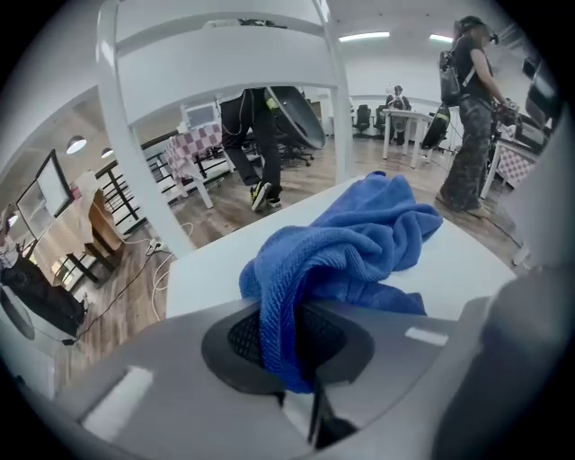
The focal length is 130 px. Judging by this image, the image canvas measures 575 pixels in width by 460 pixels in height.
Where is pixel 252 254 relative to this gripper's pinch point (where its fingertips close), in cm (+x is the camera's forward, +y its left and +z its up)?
(5.4, 4.7, 1.9)

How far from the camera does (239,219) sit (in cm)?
102.4

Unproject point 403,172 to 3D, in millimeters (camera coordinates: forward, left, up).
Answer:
(1309, -1498, 682)

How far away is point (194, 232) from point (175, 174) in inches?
34.75

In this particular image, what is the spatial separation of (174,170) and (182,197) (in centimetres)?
63.8

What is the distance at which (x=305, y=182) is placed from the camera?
1.362 m

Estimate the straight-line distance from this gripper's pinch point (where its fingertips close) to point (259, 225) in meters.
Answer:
0.119

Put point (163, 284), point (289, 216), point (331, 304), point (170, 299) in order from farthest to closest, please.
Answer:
1. point (163, 284)
2. point (289, 216)
3. point (170, 299)
4. point (331, 304)

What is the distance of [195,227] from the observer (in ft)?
3.436

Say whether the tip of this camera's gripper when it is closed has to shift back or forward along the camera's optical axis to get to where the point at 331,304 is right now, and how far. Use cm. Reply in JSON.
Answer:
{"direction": "back", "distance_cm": 3.2}

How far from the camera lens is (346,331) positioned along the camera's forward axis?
5.9 cm

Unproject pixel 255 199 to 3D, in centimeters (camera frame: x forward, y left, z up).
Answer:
(101.7, 22.0, 21.0)

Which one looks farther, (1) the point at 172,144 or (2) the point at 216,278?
(1) the point at 172,144

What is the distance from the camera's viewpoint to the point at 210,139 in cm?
101.9

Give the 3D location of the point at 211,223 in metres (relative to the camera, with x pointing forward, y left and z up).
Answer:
(1.057, 0.607, 0.033)

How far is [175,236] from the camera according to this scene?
165mm

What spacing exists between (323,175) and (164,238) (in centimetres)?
155.8

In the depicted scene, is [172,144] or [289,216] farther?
[172,144]

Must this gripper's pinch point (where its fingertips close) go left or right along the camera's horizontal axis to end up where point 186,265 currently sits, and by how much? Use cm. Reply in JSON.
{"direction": "left", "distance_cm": 14.5}

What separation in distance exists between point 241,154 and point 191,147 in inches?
18.57

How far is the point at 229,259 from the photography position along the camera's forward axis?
0.534 ft

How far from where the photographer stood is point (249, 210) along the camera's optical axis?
110.3 centimetres

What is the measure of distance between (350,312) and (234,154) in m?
1.134

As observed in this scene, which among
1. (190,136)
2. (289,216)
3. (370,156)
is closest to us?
(289,216)

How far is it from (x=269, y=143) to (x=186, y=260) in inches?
36.68

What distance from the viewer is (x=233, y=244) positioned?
18.2 cm

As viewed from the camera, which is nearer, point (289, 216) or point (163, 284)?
point (289, 216)
